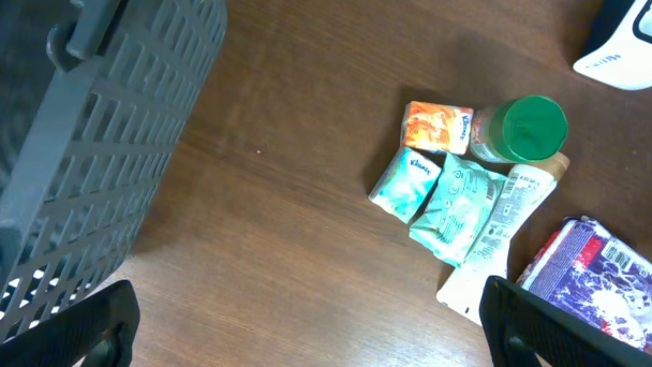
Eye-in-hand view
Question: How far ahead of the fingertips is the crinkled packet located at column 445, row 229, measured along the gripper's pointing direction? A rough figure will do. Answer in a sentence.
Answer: I'd say 0.25 meters.

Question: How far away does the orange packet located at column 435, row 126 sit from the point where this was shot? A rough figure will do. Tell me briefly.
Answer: Maybe 0.39 meters.

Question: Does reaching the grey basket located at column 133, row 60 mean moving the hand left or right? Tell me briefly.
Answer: Left.

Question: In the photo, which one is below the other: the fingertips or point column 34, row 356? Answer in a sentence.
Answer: Point column 34, row 356 appears below the fingertips in the photo.

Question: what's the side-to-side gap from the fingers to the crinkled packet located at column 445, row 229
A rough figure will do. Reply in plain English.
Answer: 0.15 meters to the right to line up with the crinkled packet located at column 445, row 229.

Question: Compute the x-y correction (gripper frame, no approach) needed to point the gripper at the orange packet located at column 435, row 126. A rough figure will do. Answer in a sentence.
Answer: To line the gripper up with the orange packet located at column 435, row 126 in its own frame, it should move 0.14 meters to the right and 0.05 meters down.

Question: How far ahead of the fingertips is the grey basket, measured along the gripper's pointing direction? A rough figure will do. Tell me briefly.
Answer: 0.14 meters more.

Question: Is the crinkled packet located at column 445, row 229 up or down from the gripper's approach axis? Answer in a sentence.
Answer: To aim directly at the crinkled packet located at column 445, row 229, the end effector must shift, in its own frame, down.

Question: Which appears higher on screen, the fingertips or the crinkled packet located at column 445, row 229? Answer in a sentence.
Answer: In the 2D image, the crinkled packet located at column 445, row 229 appears higher than the fingertips.

